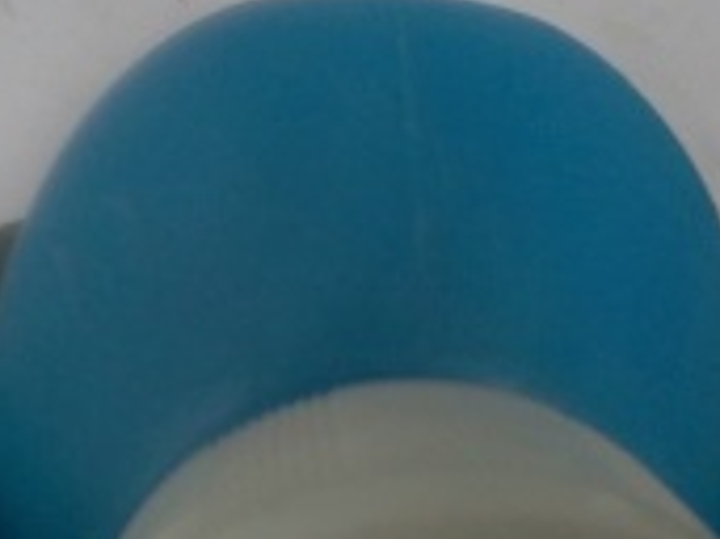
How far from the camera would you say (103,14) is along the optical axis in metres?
0.30

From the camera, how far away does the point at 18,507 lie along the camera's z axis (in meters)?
0.07

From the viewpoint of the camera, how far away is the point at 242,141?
7.4 centimetres

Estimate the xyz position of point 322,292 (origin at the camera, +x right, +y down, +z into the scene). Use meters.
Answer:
(-0.003, 0.002, 0.070)

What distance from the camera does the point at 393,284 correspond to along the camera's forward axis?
0.234 ft

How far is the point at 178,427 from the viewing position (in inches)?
2.65

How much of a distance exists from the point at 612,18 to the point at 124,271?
0.919 feet

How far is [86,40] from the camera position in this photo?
0.31 m

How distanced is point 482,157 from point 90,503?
0.04 meters

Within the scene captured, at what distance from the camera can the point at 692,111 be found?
32.6 cm

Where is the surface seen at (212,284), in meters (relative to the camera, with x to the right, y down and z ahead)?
(-0.012, 0.001, 0.070)

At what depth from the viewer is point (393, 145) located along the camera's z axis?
0.248 feet

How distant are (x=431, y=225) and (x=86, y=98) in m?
0.26

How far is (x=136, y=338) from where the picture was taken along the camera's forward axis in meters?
0.07

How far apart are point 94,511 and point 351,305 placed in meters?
0.03

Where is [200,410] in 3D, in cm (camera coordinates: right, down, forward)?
(-1.2, 1.0, 6.8)

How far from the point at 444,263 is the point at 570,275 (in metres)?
0.01
